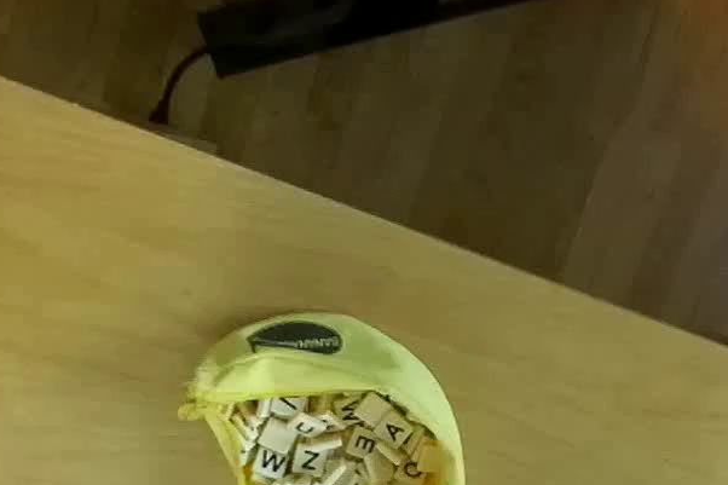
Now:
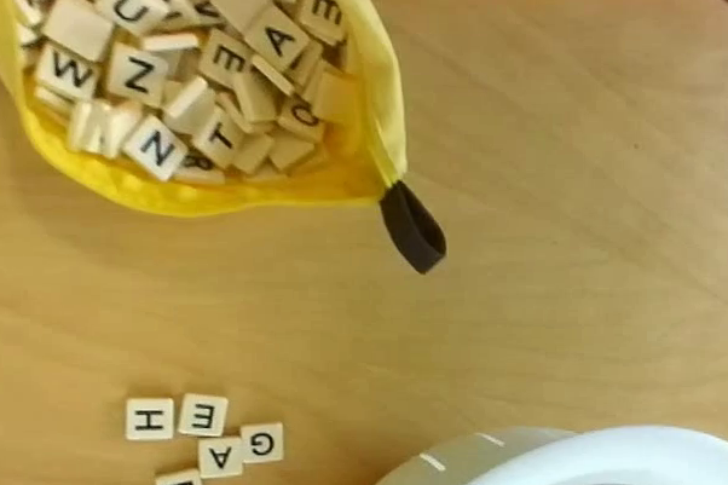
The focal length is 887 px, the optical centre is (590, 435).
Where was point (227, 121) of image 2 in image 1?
[361, 481]
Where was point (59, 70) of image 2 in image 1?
[265, 463]
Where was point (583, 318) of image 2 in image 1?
out of view
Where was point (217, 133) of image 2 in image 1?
out of view
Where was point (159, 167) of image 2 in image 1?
out of view
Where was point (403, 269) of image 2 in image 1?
out of view
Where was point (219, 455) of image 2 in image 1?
out of view
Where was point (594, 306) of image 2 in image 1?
out of view
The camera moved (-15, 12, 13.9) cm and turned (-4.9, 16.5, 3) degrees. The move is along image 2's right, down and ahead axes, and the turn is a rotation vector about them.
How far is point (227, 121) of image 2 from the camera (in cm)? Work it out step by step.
In image 1: (361, 481)
Lens distortion: small
With the camera's turn undone = (361, 481) rotated by (4.9, -16.5, -3) degrees = (59, 426)
Shift in y = 426 - 121 = 305 px
Pixels from centre = 426 - 435 = -9 px
Depth = (focal length * move down - pixels from centre * move ahead) / shift = (887 * 12 - (-9) * 13.9) / 305 = (10644 - (-125.1)) / 305 = 10769.1 / 305 = 35.3 cm
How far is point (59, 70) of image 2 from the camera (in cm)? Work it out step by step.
In image 1: (265, 463)
Lens distortion: small
With the camera's turn undone = (265, 463) rotated by (4.9, -16.5, -3) degrees = (-69, 412)
Shift in y = 412 - 70 = 342 px
Pixels from centre = 412 - 435 = -23 px
Depth = (focal length * move down - pixels from centre * move ahead) / shift = (887 * 12 - (-23) * 13.9) / 342 = (10644 - (-319.7)) / 342 = 10963.7 / 342 = 32.1 cm
